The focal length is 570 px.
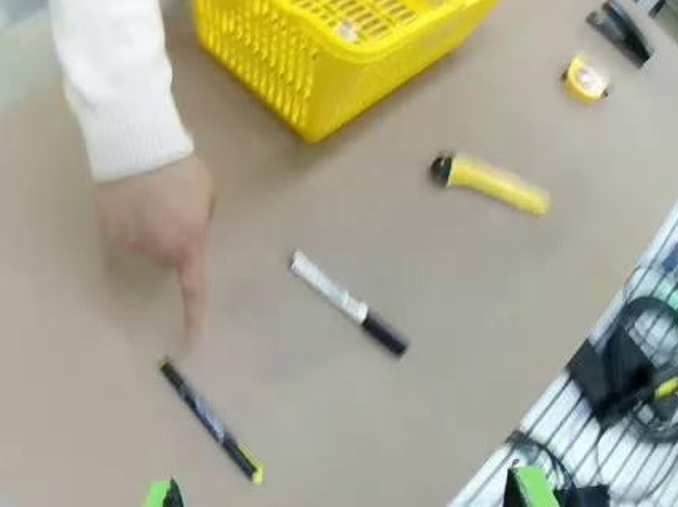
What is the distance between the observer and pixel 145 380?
0.464 m

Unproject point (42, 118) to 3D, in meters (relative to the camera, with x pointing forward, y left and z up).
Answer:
(0.536, 0.305, 0.148)

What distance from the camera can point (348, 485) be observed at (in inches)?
18.51

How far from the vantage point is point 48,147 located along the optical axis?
526 mm

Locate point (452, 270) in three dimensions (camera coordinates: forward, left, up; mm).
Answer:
(576, -115, -16)

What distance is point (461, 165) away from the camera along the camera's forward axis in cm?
61.3

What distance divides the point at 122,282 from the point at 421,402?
0.295 metres

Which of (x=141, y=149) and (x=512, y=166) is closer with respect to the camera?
(x=141, y=149)

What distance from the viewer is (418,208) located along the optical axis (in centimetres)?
59.5

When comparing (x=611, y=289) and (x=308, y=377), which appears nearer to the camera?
(x=308, y=377)

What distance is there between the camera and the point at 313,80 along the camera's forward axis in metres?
0.487

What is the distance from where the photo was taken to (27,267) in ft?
1.560

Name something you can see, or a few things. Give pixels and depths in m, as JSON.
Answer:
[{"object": "pen", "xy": [212, 423], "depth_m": 0.456}]

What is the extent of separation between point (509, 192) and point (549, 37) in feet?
1.041

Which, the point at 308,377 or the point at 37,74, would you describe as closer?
the point at 308,377

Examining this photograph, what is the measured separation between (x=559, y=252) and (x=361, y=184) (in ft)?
0.780

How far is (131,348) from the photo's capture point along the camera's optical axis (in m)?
0.471

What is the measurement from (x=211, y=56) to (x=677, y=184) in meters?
0.645
